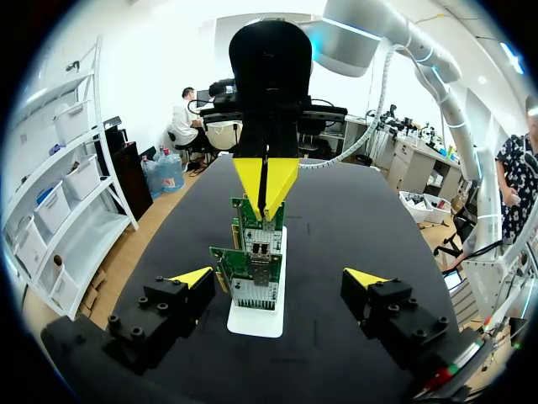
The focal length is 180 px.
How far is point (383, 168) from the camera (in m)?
2.34
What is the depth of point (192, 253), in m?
0.31
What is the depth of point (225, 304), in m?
0.24
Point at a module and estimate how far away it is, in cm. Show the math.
Position in the image: (247, 273)
Edges: (209, 247), (282, 257)
Size in the image = √((282 - 209)² + (257 - 247)²) = 74 px
Physical size ≈ 6.5 cm
Distance = focal length · physical size / size in the image = 180 · 6.5 / 74 = 15.8 cm
